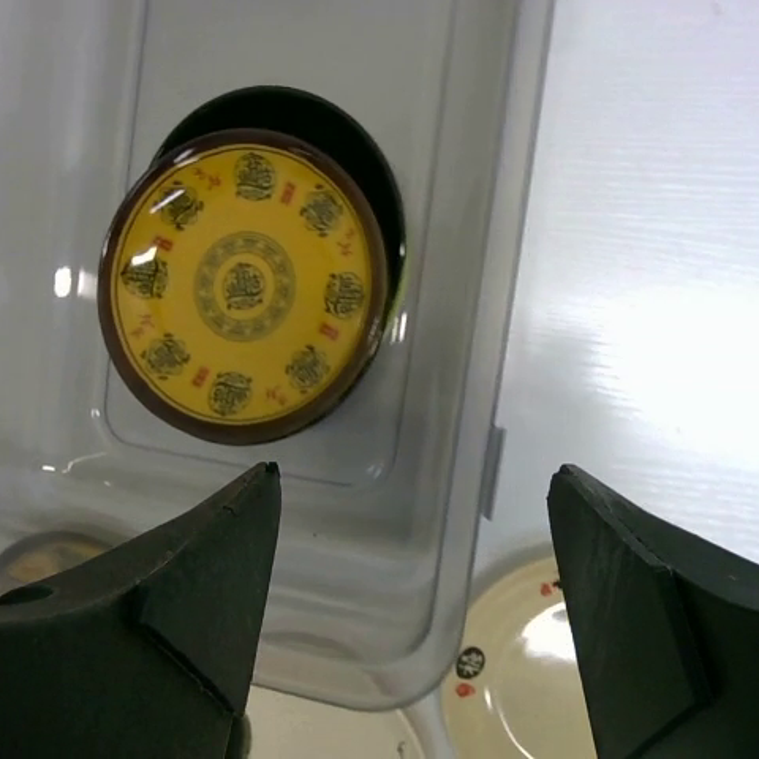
Tell me if the fingertips are on the left or right side of the cream plate at (514, 704) as seen in the image.
left
right or left: where does the amber-yellow plate at (244, 272) have to go to get to the cream plate at (514, 704)?
right
To place the amber-yellow plate at (244, 272) at the cream plate at (514, 704), would a person move it down or up in the picture?
down
